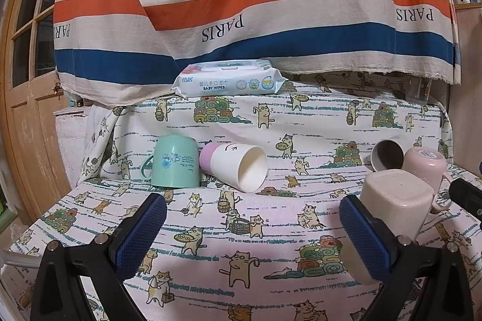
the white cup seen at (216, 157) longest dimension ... 12.2 cm
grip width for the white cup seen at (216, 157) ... 6.8 cm
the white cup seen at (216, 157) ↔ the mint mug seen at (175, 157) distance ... 6.9 cm
